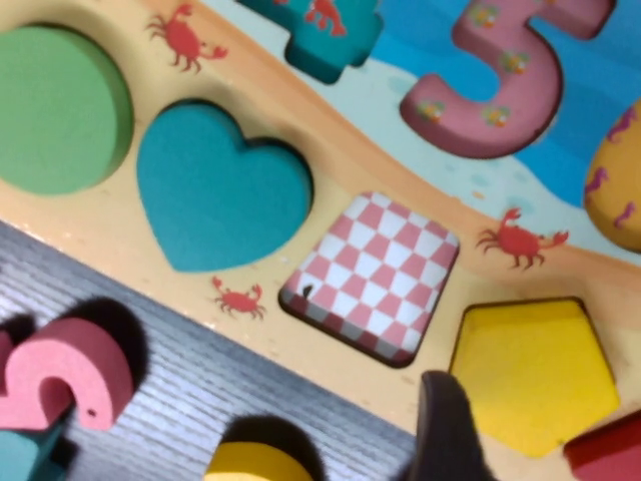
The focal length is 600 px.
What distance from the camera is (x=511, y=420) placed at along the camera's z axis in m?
0.14

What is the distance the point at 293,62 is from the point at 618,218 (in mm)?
76

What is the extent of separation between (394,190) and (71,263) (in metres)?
0.08

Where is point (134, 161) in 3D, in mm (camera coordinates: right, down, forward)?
(-39, -19, 135)

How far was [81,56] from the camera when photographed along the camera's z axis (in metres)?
0.12

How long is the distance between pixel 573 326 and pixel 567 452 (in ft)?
0.12

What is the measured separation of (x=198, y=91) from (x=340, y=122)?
31 millimetres

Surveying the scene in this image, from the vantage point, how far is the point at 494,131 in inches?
4.87

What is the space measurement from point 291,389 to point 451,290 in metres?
0.05

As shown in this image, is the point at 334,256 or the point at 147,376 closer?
the point at 334,256

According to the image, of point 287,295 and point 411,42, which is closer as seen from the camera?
point 411,42

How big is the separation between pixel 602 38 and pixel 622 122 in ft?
0.06

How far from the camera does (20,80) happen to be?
12.7 centimetres

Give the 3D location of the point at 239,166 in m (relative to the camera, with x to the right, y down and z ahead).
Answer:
(-0.015, -0.017, 0.126)

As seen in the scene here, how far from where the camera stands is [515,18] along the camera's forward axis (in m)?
0.12

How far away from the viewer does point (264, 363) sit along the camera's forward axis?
152mm

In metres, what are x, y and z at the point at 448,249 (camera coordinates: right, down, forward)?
(0.030, 0.000, 0.135)

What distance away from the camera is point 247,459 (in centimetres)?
15.4

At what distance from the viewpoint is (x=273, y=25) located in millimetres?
125

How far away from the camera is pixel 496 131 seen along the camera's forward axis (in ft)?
0.41
